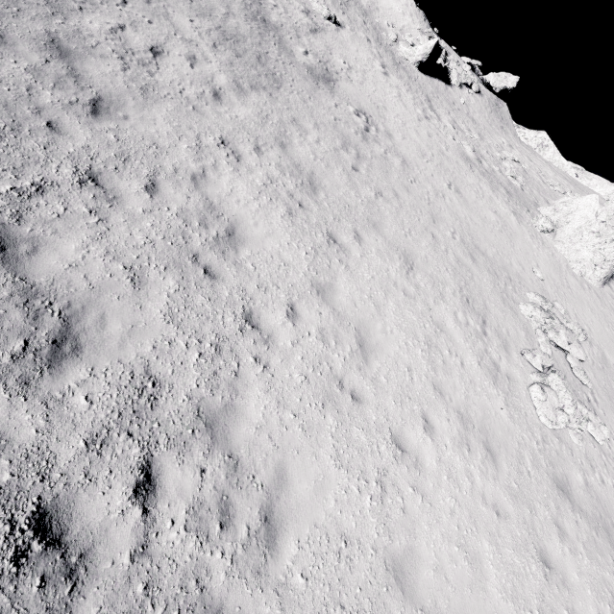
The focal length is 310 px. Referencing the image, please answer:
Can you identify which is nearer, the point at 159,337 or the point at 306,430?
the point at 159,337

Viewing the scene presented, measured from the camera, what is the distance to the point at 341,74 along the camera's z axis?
17.4 meters

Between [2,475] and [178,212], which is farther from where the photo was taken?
[178,212]

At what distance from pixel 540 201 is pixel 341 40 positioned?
17920 millimetres

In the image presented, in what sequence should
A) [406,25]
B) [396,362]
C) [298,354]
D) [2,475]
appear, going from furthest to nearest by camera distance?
[406,25], [396,362], [298,354], [2,475]

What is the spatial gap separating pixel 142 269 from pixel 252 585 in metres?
5.35

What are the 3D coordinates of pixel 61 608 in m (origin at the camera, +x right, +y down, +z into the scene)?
(-2.61, 3.22, 3.27)

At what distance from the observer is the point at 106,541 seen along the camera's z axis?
3730 mm

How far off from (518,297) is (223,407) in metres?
12.8

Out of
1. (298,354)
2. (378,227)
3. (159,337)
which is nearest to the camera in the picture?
(159,337)

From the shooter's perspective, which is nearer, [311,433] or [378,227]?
[311,433]

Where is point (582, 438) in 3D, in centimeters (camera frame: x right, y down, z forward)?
(864, 413, 964)

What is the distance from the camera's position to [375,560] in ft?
17.3

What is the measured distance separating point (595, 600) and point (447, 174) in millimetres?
16990

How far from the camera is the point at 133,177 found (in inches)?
261

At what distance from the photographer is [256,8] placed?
1583cm

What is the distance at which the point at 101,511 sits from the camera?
3.85m

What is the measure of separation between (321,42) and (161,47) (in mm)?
12778

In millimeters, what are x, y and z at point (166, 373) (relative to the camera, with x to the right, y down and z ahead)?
(-2318, 1098, 5077)

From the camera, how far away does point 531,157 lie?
3250cm

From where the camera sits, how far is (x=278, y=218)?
855 cm

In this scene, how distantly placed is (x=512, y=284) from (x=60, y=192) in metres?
15.3

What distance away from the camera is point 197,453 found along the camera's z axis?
4.76 meters
